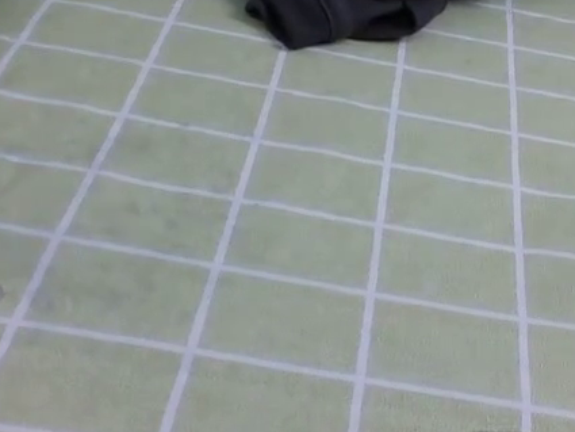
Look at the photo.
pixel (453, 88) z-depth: 492 mm
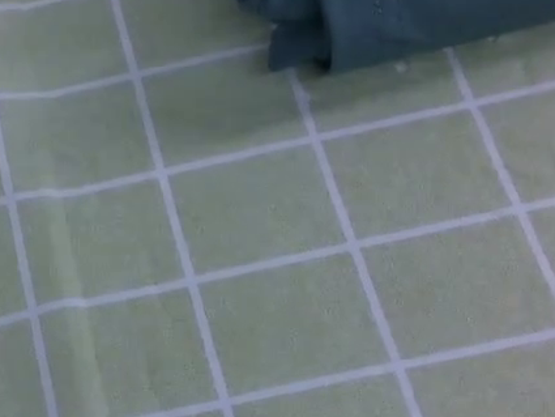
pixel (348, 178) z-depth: 360 mm
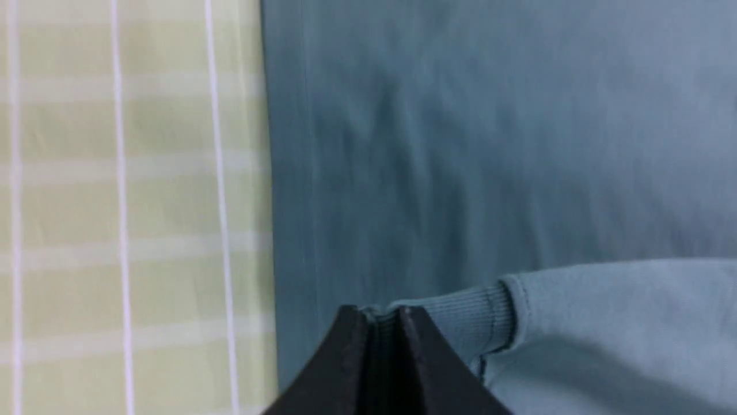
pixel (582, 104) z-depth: 308 mm
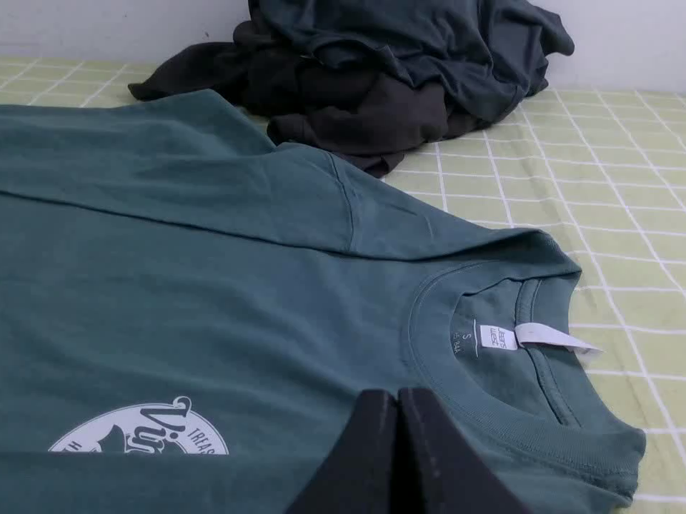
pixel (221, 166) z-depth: 472 mm
